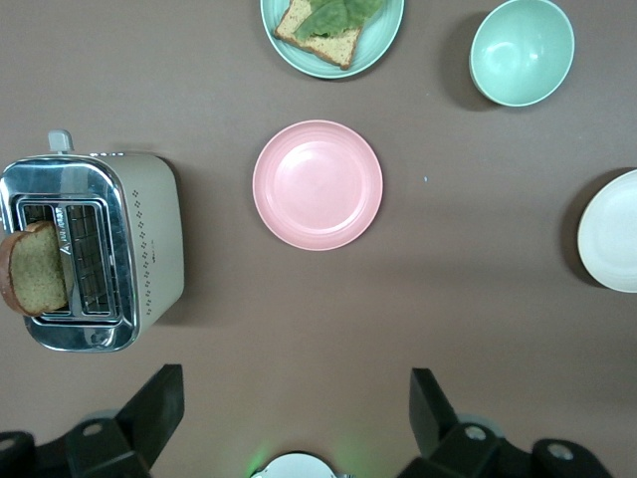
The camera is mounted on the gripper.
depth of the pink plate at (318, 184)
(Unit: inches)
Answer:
24.0 in.
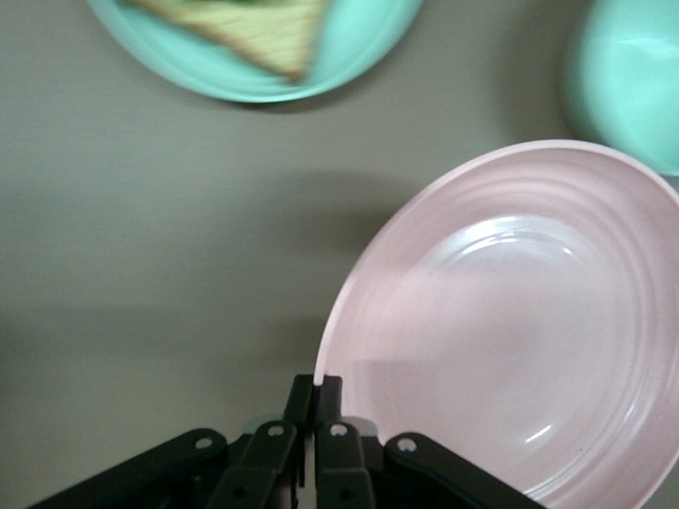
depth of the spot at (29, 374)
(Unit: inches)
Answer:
10.9 in.
